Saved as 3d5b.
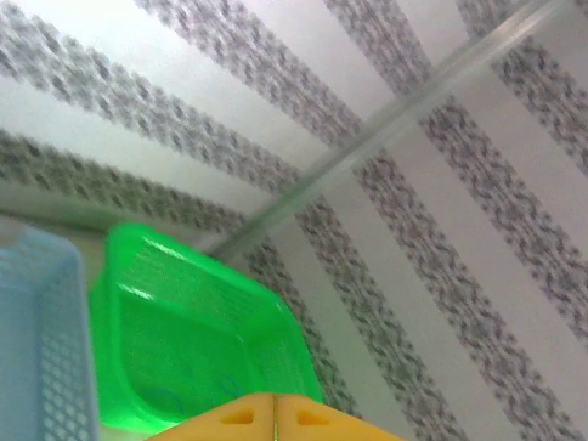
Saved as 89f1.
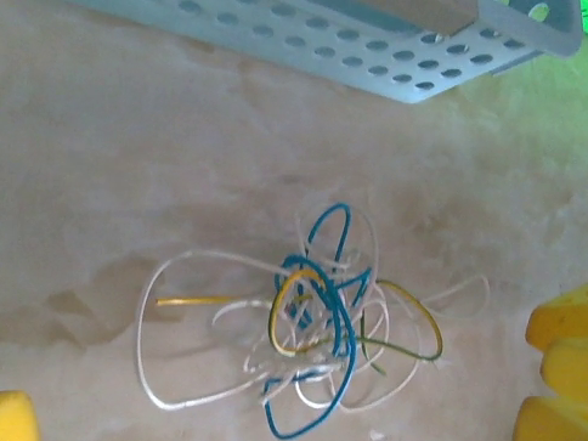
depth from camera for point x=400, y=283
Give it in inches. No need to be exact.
About 9 inches from the camera.
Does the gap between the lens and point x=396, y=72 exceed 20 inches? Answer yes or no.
No.
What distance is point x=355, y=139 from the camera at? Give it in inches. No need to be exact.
9 inches.
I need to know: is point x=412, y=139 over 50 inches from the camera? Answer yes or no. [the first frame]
No.
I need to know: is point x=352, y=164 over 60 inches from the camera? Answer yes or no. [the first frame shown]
No.
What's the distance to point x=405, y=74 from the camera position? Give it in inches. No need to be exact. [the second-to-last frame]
Its depth is about 30 inches.
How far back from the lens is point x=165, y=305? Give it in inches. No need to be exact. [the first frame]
It's 27 inches away.
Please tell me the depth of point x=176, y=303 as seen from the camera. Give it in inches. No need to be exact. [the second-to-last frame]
Roughly 28 inches from the viewpoint.
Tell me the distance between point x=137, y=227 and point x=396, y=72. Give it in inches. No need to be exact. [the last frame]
Looks like 5 inches.
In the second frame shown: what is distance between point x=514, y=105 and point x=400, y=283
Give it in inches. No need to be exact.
Straight line: 6 inches.
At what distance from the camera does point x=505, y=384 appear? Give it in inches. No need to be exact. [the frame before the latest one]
Somewhere near 27 inches.
